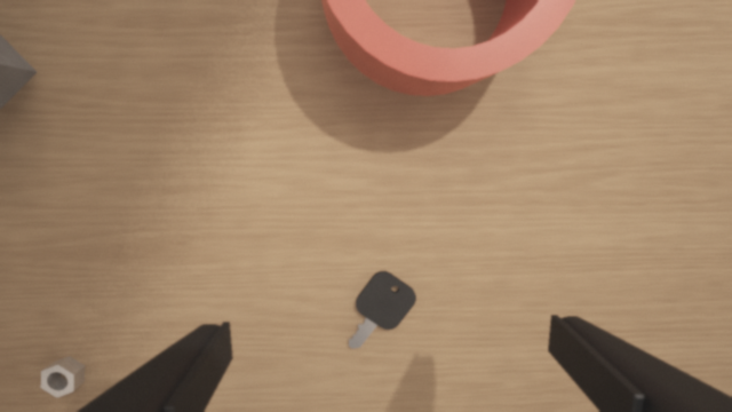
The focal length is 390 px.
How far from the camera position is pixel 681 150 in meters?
0.198

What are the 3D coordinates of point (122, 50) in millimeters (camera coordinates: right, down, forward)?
(-113, -72, 180)

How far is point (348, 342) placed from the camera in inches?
8.21

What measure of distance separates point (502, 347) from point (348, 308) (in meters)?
0.088

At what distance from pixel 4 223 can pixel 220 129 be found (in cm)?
11.7

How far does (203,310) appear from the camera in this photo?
202mm

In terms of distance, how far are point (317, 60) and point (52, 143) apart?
5.24 inches

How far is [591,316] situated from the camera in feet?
0.693

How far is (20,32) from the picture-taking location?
0.581ft

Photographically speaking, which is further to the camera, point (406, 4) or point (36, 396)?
point (36, 396)

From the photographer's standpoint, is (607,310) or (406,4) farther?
(607,310)

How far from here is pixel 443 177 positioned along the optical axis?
19.6 centimetres

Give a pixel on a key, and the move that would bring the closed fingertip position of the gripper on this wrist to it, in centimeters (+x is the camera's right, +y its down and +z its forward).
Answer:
(382, 304), offset (0.1, 1.1, 8.0)

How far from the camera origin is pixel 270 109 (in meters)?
0.187

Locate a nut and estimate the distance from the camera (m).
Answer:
(57, 381), 0.202 m

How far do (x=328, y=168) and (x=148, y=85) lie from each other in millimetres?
93

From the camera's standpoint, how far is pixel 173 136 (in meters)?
0.187

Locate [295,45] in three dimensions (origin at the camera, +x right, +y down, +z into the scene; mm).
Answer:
(-33, -76, 182)
